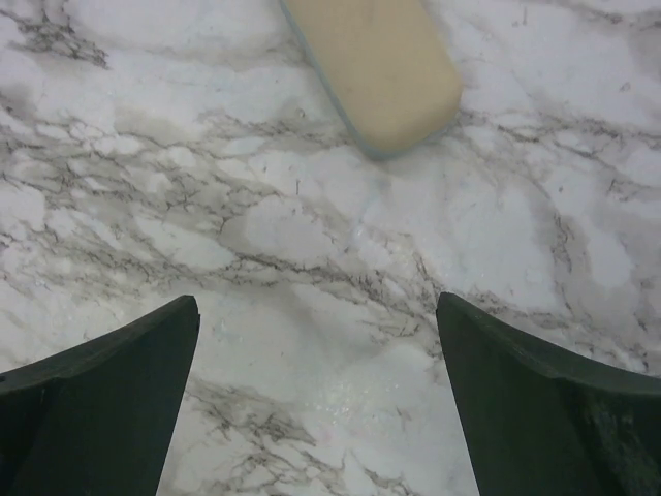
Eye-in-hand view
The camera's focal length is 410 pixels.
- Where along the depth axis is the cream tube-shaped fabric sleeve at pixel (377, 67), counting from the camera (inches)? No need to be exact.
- 9in
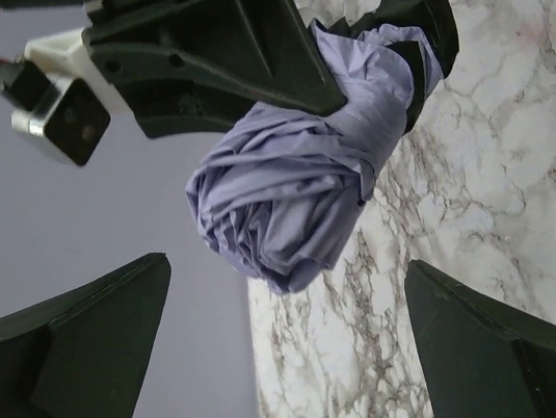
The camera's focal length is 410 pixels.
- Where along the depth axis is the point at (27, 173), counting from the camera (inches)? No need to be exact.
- 27in
